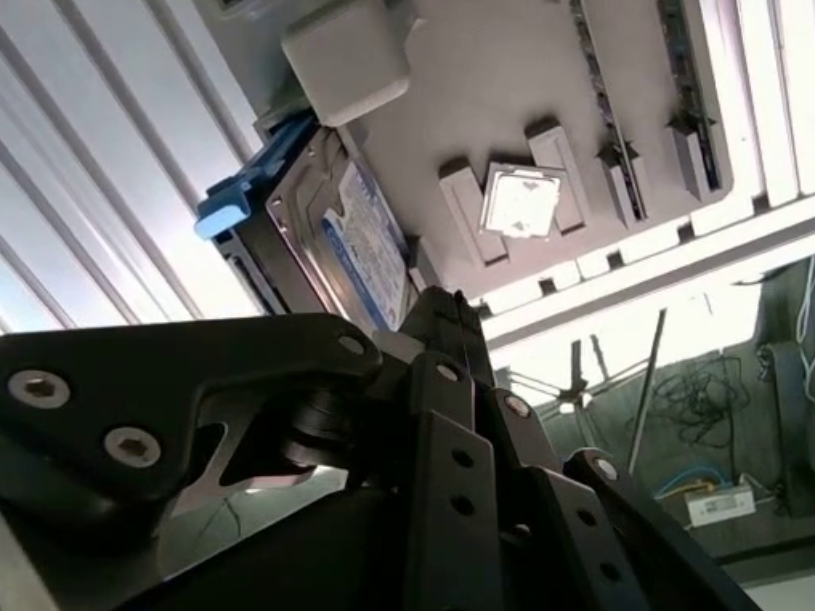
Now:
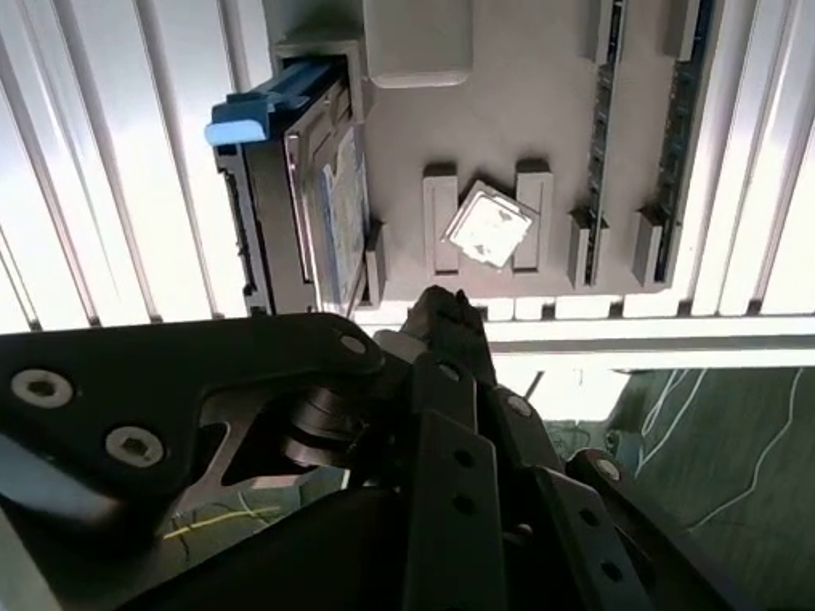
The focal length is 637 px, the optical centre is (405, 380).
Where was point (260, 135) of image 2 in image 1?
[242, 215]
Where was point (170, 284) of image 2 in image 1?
hidden
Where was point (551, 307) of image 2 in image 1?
[616, 254]
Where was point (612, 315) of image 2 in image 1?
[683, 239]
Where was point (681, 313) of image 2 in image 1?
[758, 210]
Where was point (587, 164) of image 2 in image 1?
[596, 102]
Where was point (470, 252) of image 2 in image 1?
[511, 232]
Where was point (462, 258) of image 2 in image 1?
[507, 241]
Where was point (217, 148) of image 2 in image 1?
[214, 239]
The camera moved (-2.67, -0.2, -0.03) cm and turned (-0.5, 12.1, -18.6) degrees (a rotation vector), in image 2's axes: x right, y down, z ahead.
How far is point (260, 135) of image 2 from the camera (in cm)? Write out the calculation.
Same point in image 1: (242, 215)
Lens distortion: small
Without the rotation = (242, 215) rotated by (0.5, -12.1, 18.6) degrees = (159, 128)
Parallax in x = 159 - 260 = -101 px
Pixels from centre = 159 - 405 = -246 px
Depth = (focal length * move right - pixels from centre * move ahead) / parallax = (637 * (-2.67) - (-246) * (-0.03)) / (-101) = (-1700.79 - 7.38) / (-101) = -1708.17 / (-101) = 16.9 cm
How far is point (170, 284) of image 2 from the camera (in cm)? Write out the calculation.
Same point in image 1: hidden, so can't triangulate
Estimated depth: about 37.8 cm
